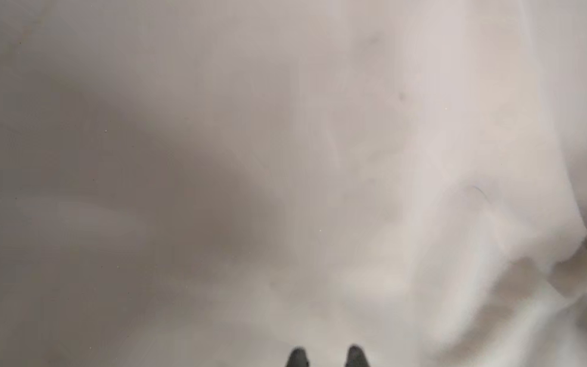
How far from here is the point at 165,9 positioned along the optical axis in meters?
0.114

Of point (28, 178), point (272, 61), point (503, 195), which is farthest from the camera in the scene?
point (503, 195)

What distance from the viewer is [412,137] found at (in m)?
0.140

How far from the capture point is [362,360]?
3.53 inches

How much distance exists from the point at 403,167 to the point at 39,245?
109mm

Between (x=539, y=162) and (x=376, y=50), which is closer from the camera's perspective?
(x=376, y=50)

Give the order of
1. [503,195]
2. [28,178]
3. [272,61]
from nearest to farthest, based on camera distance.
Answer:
1. [28,178]
2. [272,61]
3. [503,195]

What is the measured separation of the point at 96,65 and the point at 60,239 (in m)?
0.043

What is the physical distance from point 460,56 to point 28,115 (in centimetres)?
14.2

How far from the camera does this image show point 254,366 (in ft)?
0.455

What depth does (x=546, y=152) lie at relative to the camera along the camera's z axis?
0.170 metres

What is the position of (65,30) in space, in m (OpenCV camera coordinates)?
(-0.058, -0.037, 0.104)

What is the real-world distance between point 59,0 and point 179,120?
0.040 metres

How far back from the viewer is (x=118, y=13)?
109 millimetres

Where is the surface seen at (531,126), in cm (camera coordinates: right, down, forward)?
(10.5, -2.4, 16.7)

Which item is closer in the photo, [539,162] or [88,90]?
[88,90]

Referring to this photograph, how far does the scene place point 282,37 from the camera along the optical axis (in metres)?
0.125

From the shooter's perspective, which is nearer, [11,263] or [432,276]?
[11,263]

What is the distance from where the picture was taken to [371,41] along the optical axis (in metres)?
0.135

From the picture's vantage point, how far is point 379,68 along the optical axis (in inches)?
5.35

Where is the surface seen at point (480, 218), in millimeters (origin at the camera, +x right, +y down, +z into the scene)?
(73, 12, 153)

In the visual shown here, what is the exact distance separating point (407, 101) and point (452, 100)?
0.86 inches

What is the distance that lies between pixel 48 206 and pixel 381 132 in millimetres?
99
